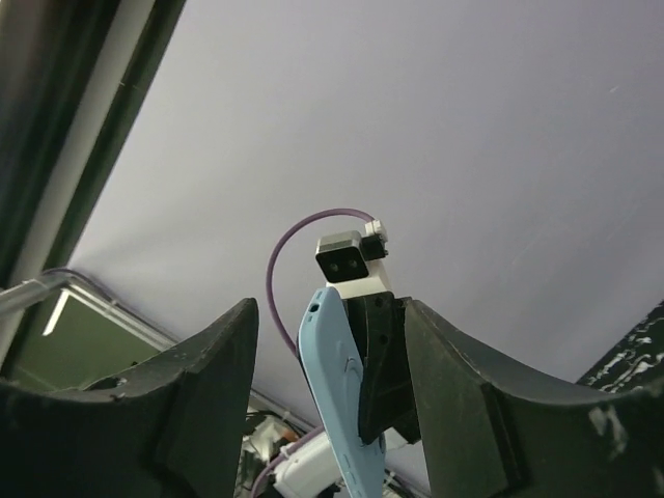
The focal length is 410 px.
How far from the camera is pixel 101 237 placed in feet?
2.709

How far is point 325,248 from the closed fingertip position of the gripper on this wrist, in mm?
215

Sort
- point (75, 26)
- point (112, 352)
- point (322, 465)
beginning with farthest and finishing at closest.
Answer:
point (112, 352), point (75, 26), point (322, 465)

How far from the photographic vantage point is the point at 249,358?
13.1 centimetres

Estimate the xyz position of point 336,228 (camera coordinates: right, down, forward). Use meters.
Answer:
(0.001, -0.045, 0.745)

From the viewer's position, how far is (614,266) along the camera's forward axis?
0.694 meters

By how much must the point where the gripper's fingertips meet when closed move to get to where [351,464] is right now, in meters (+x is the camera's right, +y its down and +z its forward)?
(0.011, 0.109, 0.097)

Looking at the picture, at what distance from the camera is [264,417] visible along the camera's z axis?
820 mm

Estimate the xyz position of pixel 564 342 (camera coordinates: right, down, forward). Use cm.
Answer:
(42.5, 16.6, 74.9)

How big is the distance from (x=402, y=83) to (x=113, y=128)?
2.108 meters

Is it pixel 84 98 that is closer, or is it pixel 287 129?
pixel 287 129

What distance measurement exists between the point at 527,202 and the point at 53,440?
2.433 feet

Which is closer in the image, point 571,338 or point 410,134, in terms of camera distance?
point 410,134

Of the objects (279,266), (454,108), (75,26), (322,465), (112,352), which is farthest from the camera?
(112,352)

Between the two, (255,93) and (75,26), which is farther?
(75,26)

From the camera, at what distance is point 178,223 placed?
31.13 inches

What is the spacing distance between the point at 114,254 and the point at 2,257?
2276mm

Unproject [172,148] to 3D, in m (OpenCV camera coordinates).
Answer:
(-0.303, -0.194, 0.749)

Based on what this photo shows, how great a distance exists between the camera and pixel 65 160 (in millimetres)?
2333

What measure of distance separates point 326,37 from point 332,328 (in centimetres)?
56.1

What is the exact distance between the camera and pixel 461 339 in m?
0.101

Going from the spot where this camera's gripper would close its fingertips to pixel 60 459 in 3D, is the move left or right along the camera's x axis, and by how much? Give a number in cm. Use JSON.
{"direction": "left", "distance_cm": 3.1}

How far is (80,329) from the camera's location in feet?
9.274

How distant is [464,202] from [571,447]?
69.0cm

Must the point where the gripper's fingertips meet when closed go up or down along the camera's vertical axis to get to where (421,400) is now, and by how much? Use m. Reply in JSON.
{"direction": "down", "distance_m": 0.025}

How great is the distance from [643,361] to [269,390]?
684 millimetres

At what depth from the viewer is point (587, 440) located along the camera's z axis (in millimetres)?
46
